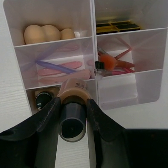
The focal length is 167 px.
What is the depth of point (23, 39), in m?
0.234
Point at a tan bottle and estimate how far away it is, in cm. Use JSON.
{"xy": [74, 91], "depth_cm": 14.4}
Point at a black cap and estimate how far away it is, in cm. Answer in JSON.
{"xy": [72, 123], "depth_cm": 11.4}
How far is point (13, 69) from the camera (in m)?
0.300
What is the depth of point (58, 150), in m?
0.303
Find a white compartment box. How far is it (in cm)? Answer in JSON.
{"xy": [129, 99], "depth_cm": 31.2}
